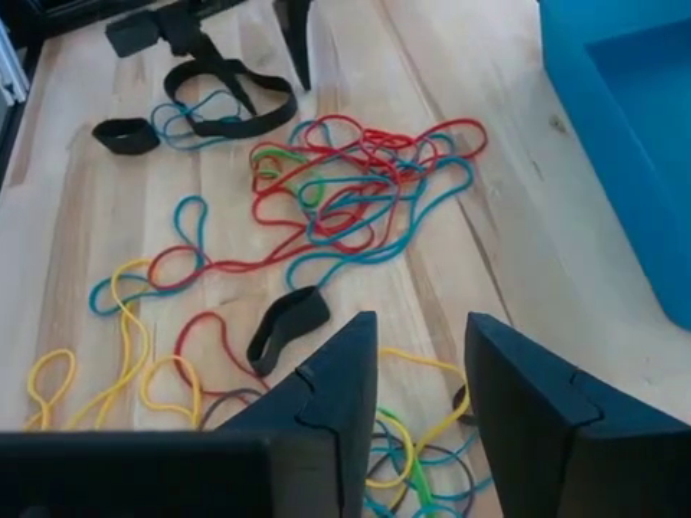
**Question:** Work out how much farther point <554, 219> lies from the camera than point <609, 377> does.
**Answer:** 2.1 inches

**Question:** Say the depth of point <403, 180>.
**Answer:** 12.4 inches

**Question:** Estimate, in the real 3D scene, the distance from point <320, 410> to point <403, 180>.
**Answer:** 10.5 inches

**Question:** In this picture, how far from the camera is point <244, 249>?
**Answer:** 12.8 inches

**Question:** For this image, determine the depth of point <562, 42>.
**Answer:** 11.1 inches

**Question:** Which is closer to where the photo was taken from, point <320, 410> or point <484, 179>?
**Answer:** Point <320, 410>

